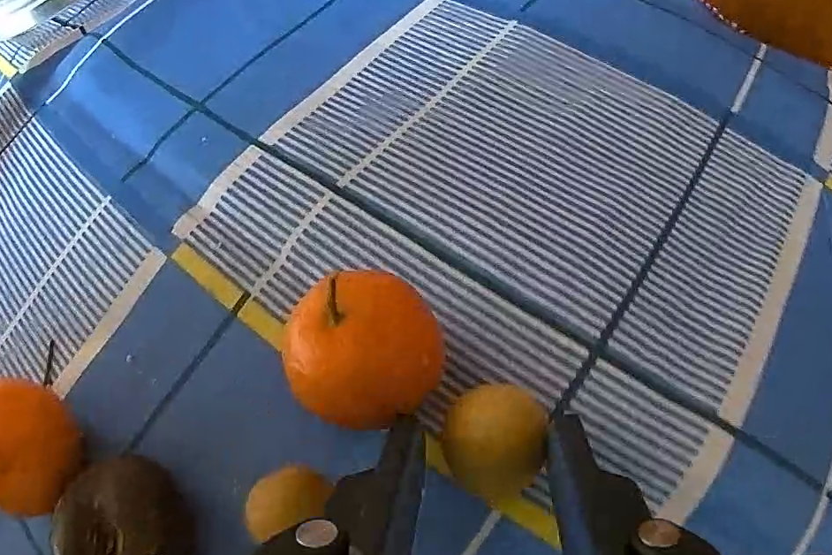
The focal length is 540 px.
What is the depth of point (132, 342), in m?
0.147
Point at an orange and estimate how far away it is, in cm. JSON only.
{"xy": [364, 349], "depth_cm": 11.7}
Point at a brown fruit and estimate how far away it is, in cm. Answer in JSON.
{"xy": [115, 521], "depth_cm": 10.3}
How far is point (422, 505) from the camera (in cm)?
13.1
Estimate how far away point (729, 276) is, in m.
0.157
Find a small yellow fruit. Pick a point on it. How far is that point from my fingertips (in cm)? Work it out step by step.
Where the fingertips would meet: pixel (487, 434), depth: about 12.9 cm
Small yellow fruit: pixel (495, 437), depth: about 12.1 cm
Forward = object depth - fingertip depth = 12.1 - 12.9 = -0.8 cm
Right of the fingertips: about 0.2 cm
Down from the fingertips: about -0.1 cm
Distance = sqrt(forward^2 + right^2 + down^2) = sqrt((-0.8)^2 + 0.2^2 + (-0.1)^2) = 0.8 cm
